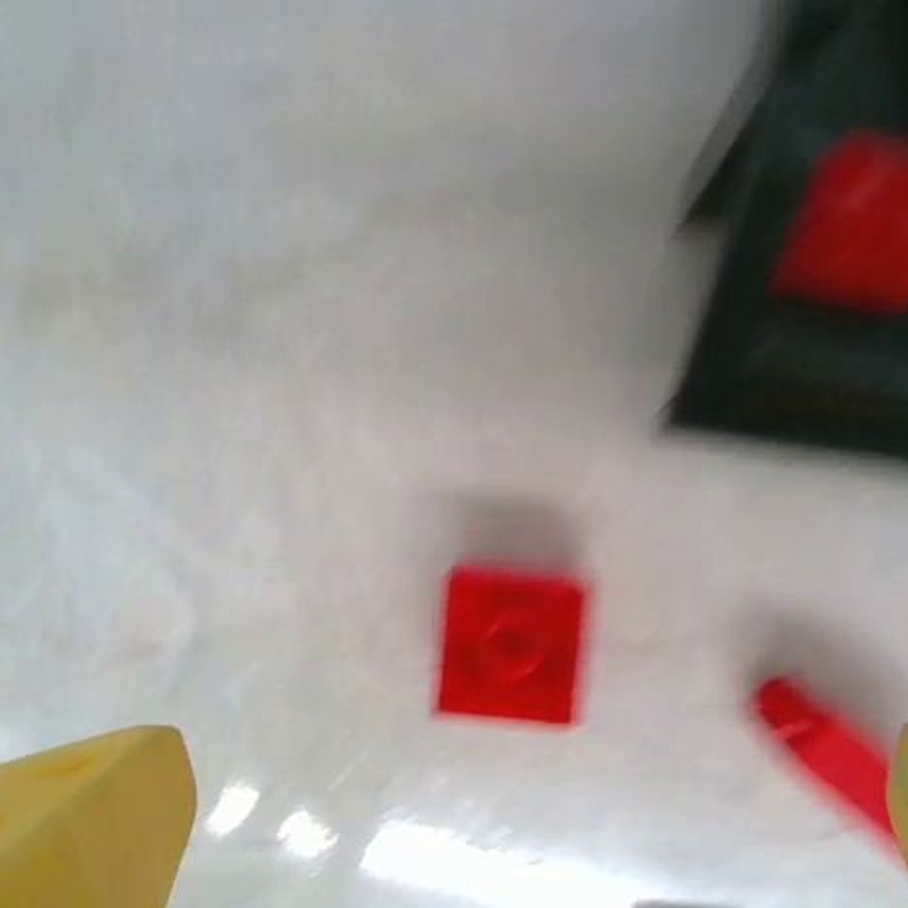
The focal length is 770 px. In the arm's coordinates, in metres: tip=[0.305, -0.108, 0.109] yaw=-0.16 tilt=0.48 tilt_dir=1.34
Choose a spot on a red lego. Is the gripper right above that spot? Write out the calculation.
Red lego: pixel (511, 657)
Where the gripper would land: (524, 644)
Offset right in the image ≈ -0.002 m
Offset up in the image ≈ -0.003 m
Image right, in the arm's axes = (cos(yaw), sin(yaw)) = (cos(-0.16), sin(-0.16)) = (0.987, -0.159)
Image up, in the arm's axes = (-sin(yaw), cos(yaw)) = (0.159, 0.987)
Move = offset right * image right + offset up * image up = -0.002 * (0.987, -0.159) + (-0.003) * (0.159, 0.987) = (-0.002, -0.003) m
Goal = tip + move = (0.305, -0.108) + (-0.002, -0.003) = (0.303, -0.111) m
Distance to move = sqrt((-0.002)^2 + (-0.003)^2) = 0.004 m
Lined up (within 0.02 m)? 0.004 < 0.02, so yes
